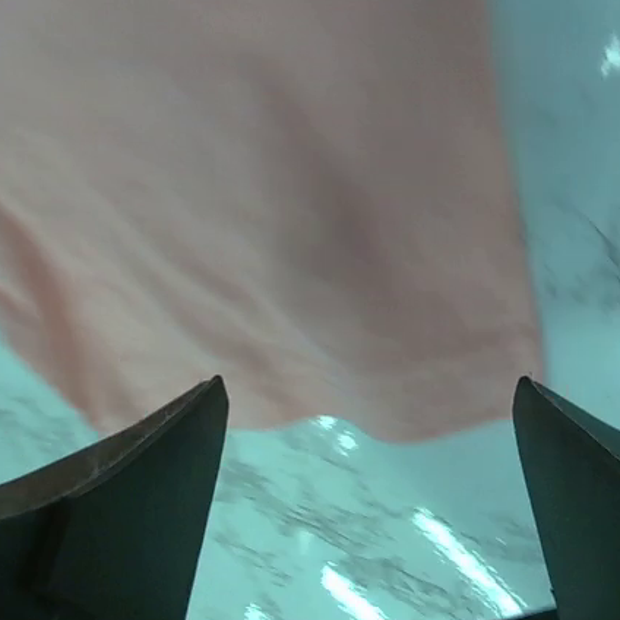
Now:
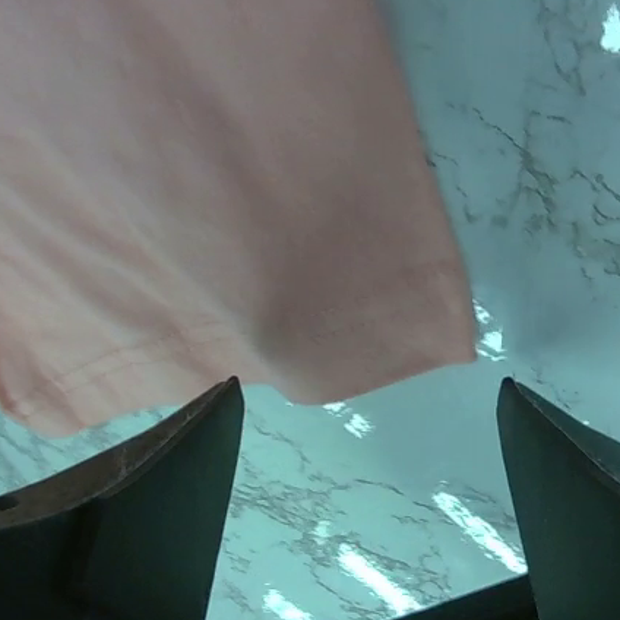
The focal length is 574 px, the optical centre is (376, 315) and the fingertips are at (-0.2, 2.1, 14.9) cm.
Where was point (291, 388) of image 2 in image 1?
[372, 426]
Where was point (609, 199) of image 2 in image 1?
out of view
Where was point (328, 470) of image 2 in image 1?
[383, 498]
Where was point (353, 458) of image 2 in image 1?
[409, 488]
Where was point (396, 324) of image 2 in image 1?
[472, 374]
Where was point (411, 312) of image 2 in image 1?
[487, 365]
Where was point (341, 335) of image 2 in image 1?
[424, 382]
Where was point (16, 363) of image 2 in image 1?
[103, 379]
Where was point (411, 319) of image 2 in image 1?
[486, 371]
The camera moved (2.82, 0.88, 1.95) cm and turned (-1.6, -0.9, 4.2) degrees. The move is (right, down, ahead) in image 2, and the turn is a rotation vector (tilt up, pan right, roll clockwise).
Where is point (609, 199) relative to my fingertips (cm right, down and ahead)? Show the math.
Match in image 1: out of view, so can't triangulate
Depth ≈ 13.0 cm
Right of the camera = (x - centre x) × depth / focal length = (609 - 376) × 13.0 / 574 = 5.3 cm
Down from the camera = (y - centre y) × depth / focal length = (199 - 315) × 13.0 / 574 = -2.6 cm
Offset = (right, down, depth) - fingertips = (5.3, -2.6, 13.0) - (-0.2, 2.1, 14.9) = (5.5, -4.7, -1.9) cm
Would closing now pinch that exact spot? no
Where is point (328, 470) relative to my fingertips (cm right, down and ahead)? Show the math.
Match in image 1: (383, 498)
Lens distortion: small
Corrected for the turn = (383, 498) rotated by (1.6, 0.9, -4.2) degrees = (405, 479)
Shift in x = 405 - 328 = 77 px
Pixels from centre = 405 - 376 = 29 px
Depth = (focal length × move right - pixels from centre × move ahead) / shift = (574 × 2.82 - 29 × 1.95) / 77 = (1618.68 - 56.55) / 77 = 1562.13 / 77 = 20.3 cm
Right of the camera = (x - centre x) × depth / focal length = (328 - 376) × 20.3 / 574 = -1.7 cm
Down from the camera = (y - centre y) × depth / focal length = (470 - 315) × 20.3 / 574 = 5.5 cm
Offset = (right, down, depth) - fingertips = (-1.7, 5.5, 20.3) - (-0.2, 2.1, 14.9) = (-1.5, 3.4, 5.4) cm
Would closing now pinch that exact spot? no
